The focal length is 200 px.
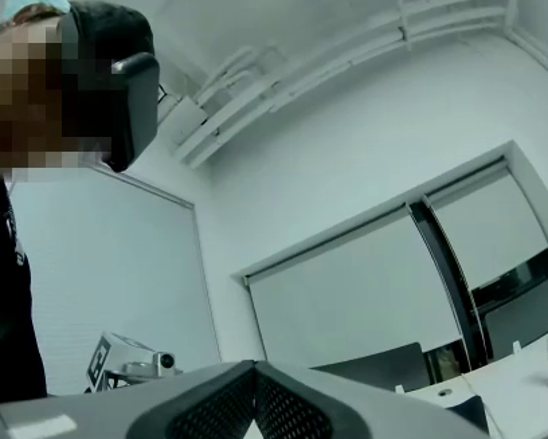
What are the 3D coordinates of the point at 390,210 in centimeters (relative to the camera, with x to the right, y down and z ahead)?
(63.0, -7.0, 105.1)

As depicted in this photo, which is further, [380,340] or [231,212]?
[231,212]

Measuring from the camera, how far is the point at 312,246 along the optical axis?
1186 mm

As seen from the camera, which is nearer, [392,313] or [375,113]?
[392,313]

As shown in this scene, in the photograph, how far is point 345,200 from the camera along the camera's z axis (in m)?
1.09

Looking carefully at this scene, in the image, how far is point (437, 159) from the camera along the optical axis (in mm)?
928

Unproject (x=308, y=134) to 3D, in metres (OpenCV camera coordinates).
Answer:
(0.232, -0.578, 1.381)

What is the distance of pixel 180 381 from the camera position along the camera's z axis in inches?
2.44

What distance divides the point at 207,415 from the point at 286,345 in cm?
118.4

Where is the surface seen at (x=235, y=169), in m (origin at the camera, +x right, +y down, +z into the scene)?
(-0.294, -0.394, 1.598)

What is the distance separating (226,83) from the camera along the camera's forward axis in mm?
1385

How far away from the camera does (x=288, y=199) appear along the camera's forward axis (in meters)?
1.26

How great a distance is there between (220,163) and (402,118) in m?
1.36

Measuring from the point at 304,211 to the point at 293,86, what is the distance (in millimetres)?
911

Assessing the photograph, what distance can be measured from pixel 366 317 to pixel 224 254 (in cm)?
94.8

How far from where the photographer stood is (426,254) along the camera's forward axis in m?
0.90

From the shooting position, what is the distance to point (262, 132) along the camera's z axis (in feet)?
5.29

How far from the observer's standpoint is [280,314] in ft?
3.69

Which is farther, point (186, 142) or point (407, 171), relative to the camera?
point (186, 142)

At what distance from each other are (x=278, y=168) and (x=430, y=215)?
37.72 inches

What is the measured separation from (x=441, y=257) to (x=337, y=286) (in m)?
0.57
